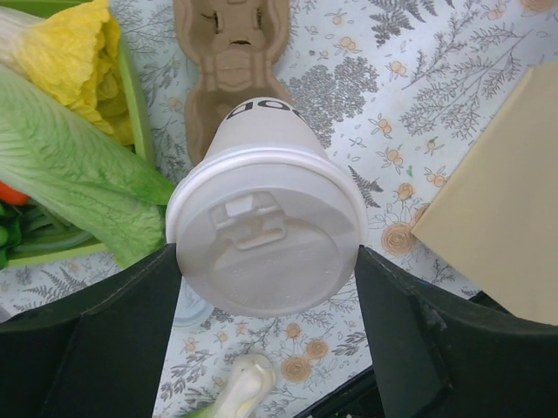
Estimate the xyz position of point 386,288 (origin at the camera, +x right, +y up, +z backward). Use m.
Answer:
(0.036, -0.024, -0.107)

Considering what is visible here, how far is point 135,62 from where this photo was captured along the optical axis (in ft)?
1.263

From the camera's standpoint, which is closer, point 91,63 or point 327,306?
point 91,63

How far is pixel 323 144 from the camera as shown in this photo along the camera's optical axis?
38.7 cm

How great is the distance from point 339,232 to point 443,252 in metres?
0.249

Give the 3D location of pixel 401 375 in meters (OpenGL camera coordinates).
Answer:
(0.037, -0.046, -0.096)

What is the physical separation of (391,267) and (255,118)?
0.106 meters

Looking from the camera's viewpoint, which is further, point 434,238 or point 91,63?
point 434,238

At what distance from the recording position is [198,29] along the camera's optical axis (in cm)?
32.3

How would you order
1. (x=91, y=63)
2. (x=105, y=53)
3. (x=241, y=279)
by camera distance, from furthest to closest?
(x=105, y=53) → (x=91, y=63) → (x=241, y=279)

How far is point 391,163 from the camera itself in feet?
1.264

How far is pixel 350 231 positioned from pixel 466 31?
1.110ft

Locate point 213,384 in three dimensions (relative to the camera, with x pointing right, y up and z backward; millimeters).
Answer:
(-80, -235, -464)

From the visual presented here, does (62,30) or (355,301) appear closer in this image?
(62,30)

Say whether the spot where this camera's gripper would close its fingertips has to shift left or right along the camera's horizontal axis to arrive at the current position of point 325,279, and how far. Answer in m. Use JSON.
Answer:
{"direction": "right", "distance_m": 0.025}

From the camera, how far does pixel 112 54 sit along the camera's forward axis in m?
0.303

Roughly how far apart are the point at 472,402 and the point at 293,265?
0.284 feet

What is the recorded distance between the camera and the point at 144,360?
0.104m

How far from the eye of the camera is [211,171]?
128mm

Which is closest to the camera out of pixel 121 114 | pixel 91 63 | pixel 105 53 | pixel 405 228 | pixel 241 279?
pixel 241 279

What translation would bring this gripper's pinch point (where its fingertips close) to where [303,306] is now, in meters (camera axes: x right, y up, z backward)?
(0.016, -0.027, -0.013)

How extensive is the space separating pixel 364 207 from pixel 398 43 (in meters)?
0.297

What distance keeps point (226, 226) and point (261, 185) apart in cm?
2.2

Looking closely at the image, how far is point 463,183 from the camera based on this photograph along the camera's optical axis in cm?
36.5

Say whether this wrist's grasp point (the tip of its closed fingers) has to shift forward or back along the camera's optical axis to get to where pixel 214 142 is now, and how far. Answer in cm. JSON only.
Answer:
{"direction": "forward", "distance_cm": 2.5}

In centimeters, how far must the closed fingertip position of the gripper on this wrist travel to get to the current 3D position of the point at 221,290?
2.7

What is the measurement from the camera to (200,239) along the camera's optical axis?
13.5 cm
